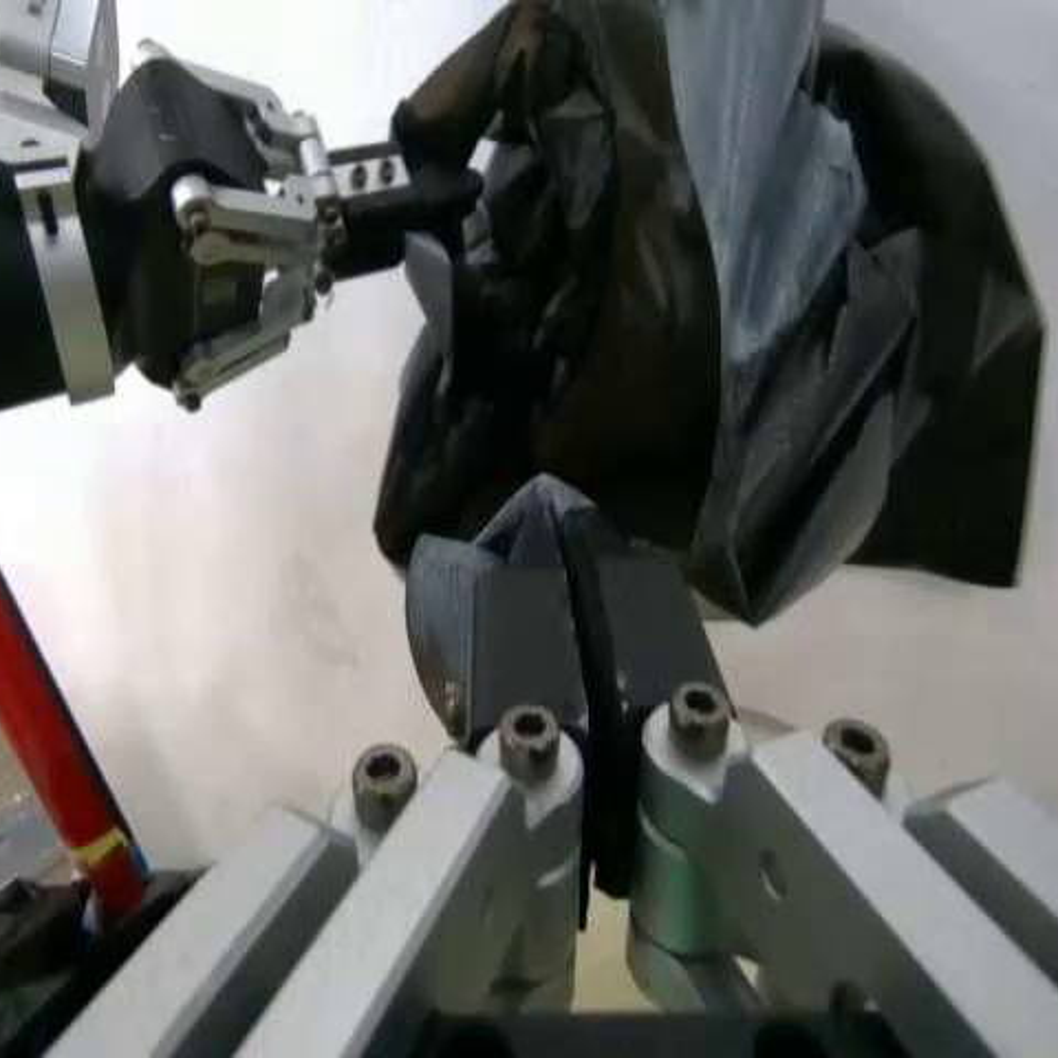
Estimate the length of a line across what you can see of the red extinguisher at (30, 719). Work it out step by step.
Real span ≈ 7.7 cm
Edges: (5, 732), (63, 704)
Span in pixels = sqrt((63 - 5)^2 + (732 - 704)^2) = 64 px
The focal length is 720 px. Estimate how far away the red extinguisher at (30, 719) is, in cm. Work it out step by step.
Distance = focal length * real span / span in pixels = 720 * 7.7 / 64 = 86.6 cm
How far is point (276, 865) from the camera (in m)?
0.071
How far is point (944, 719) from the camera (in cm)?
42.5
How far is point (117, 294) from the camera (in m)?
0.197
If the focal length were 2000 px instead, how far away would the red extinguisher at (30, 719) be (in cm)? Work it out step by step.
Distance = focal length * real span / span in pixels = 2000 * 7.7 / 64 = 240.6 cm
